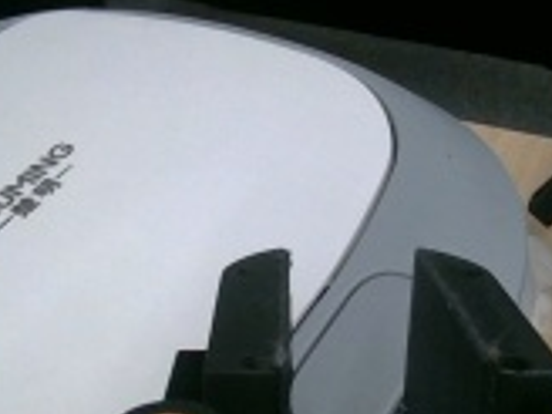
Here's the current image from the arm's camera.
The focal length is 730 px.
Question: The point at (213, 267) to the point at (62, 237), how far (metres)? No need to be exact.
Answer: Approx. 0.04 metres.

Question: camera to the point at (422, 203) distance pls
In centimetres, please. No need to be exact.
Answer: Approx. 17 centimetres.

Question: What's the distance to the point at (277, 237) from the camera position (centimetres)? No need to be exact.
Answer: Approx. 16 centimetres.

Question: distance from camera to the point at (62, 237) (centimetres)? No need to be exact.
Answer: Approx. 16 centimetres.

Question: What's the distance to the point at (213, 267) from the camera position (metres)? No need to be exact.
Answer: Approx. 0.15 metres.

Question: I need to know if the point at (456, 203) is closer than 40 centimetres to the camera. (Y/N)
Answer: Y.

